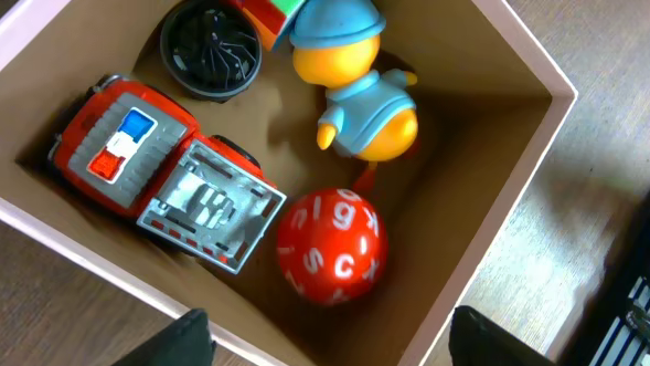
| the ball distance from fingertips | 10 centimetres |
